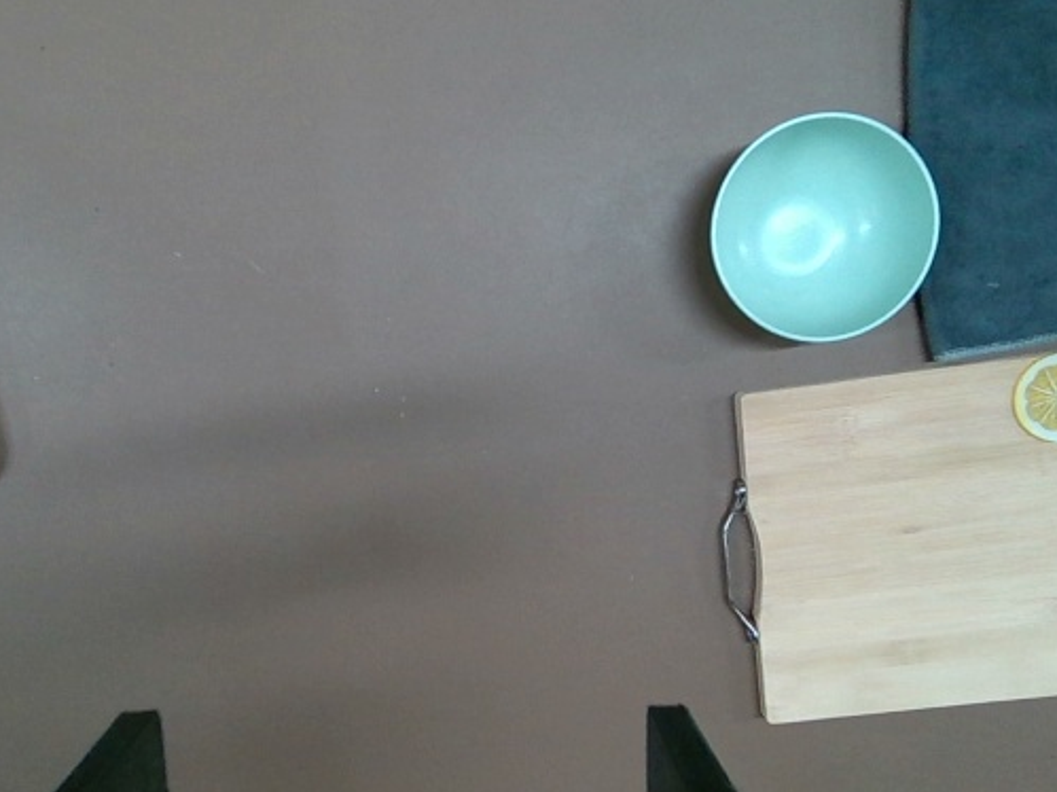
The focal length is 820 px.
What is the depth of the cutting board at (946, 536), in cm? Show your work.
Physical size ≈ 23.5 cm
Edges: (930, 369), (963, 702)
Size in the image = sqrt((963 - 930)^2 + (702 - 369)^2) = 335 px
Distance = focal length * physical size / size in the image = 820 * 23.5 / 335 = 57.5 cm
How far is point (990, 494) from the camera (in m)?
0.54
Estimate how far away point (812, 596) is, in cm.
56.0
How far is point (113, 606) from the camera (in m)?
0.60
